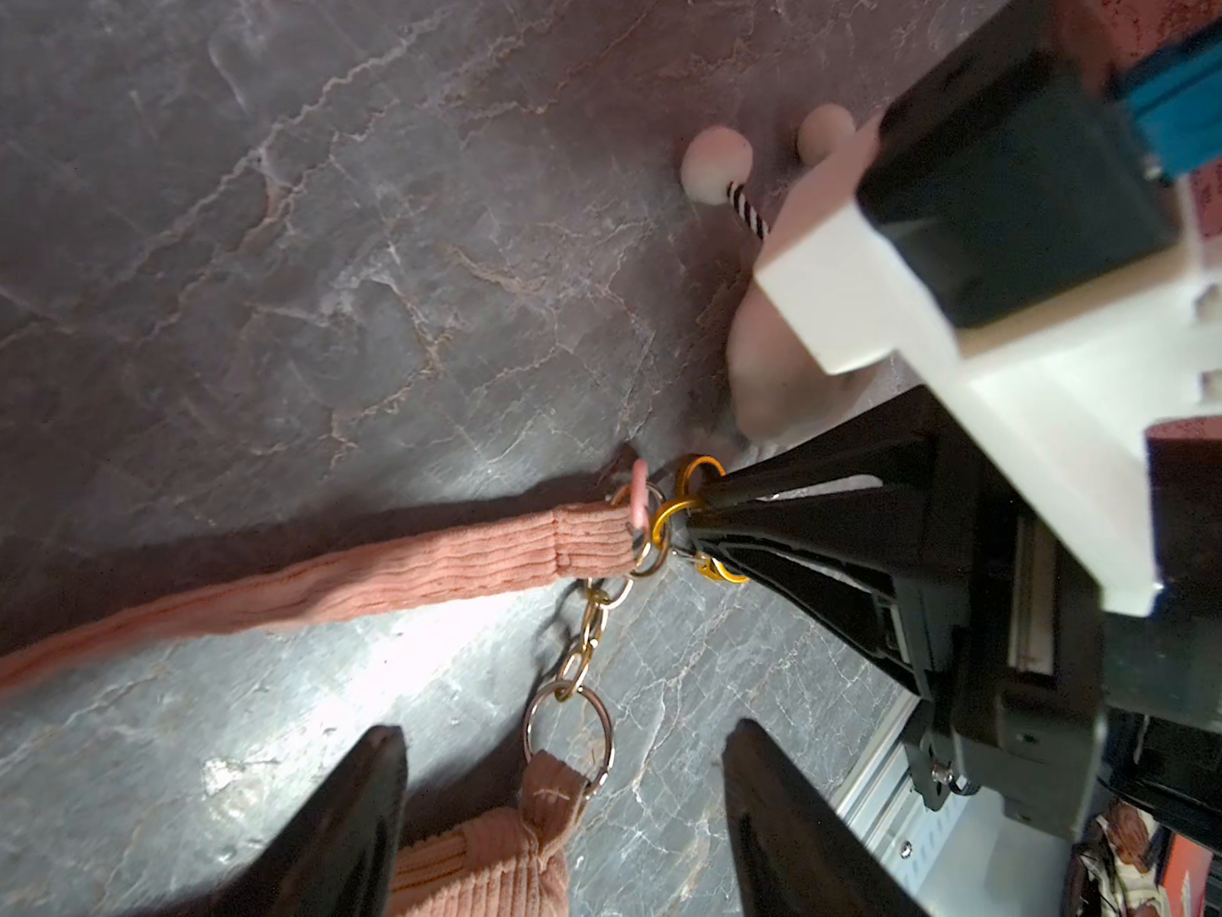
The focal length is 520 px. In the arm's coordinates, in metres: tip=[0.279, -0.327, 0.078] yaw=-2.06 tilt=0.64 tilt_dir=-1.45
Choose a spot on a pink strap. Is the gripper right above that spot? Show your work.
Pink strap: pixel (509, 555)
Going straight down, the gripper lands at: (445, 616)
Offset right in the picture ~ 0.017 m
Offset up in the picture ~ 0.016 m
Picture right, in the arm's axes = (cos(yaw), sin(yaw)) = (cos(-2.06), sin(-2.06)) = (-0.470, -0.883)
Picture up, in the arm's axes = (-sin(yaw), cos(yaw)) = (0.883, -0.470)
Move = offset right * picture right + offset up * picture up = 0.017 * (-0.470, -0.883) + 0.016 * (0.883, -0.470) = (0.006, -0.023) m
Target = tip + move = (0.279, -0.327) + (0.006, -0.023) = (0.285, -0.350) m
Length of the move = sqrt(0.006**2 + (-0.023)**2) = 0.024 m
Lined up (within 0.02 m)? 0.024 >= 0.02, so no
